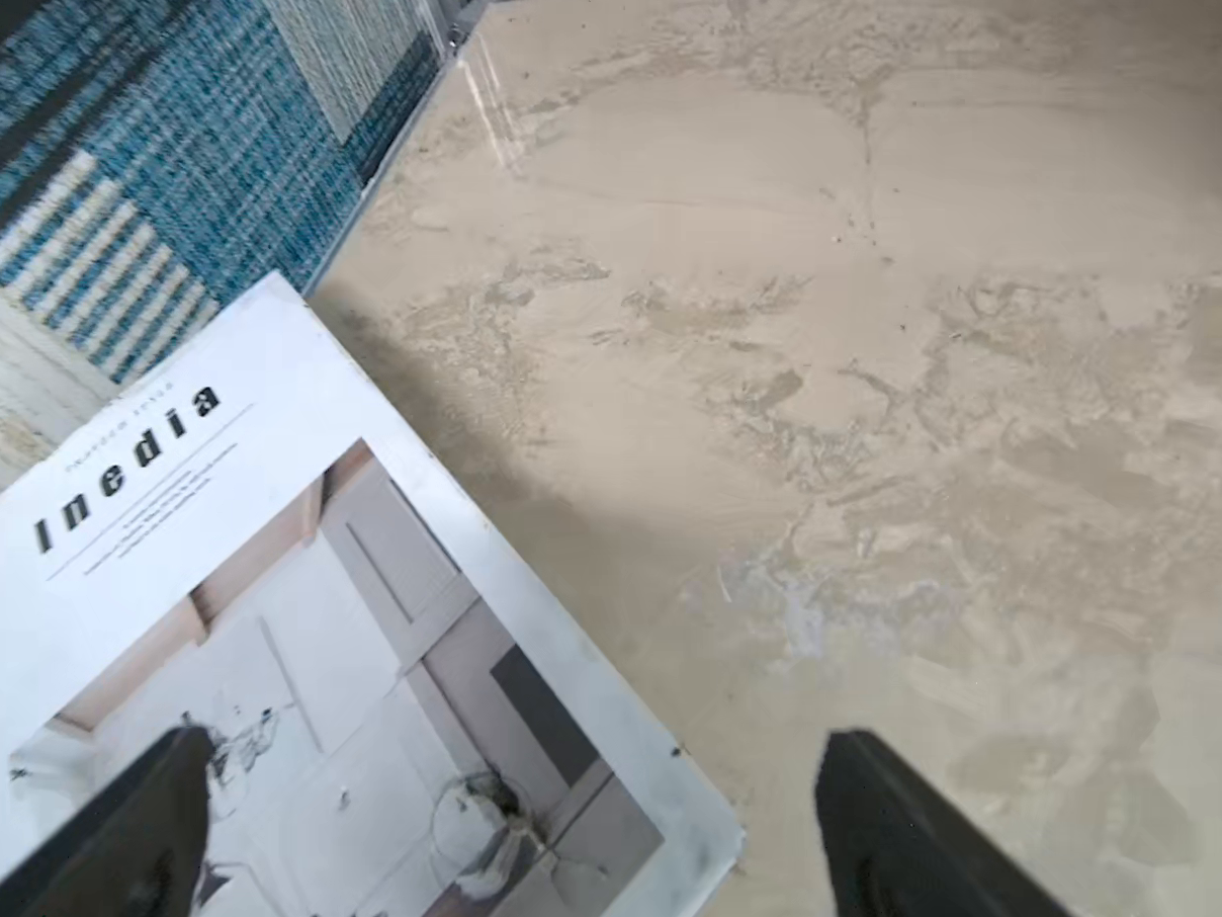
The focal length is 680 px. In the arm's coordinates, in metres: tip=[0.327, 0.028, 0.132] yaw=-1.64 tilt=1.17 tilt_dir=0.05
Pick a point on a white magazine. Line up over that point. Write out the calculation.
White magazine: at (260, 608)
Going straight down, the gripper lands at: (627, 843)
Gap right in the image ≈ -0.113 m
Gap up in the image ≈ 0.063 m
Image right, in the arm's axes = (cos(yaw), sin(yaw)) = (cos(-1.64), sin(-1.64)) = (-0.069, -0.998)
Image up, in the arm's axes = (-sin(yaw), cos(yaw)) = (0.998, -0.069)
Move = gap right × image right + gap up × image up = -0.113 × (-0.069, -0.998) + 0.063 × (0.998, -0.069) = (0.071, 0.108) m
Target = tip + move = (0.327, 0.028) + (0.071, 0.108) = (0.398, 0.136) m
Distance to move = √(0.071² + 0.108²) = 0.129 m
Already lined up (within 0.02 m)? 0.129 ≥ 0.02, so no
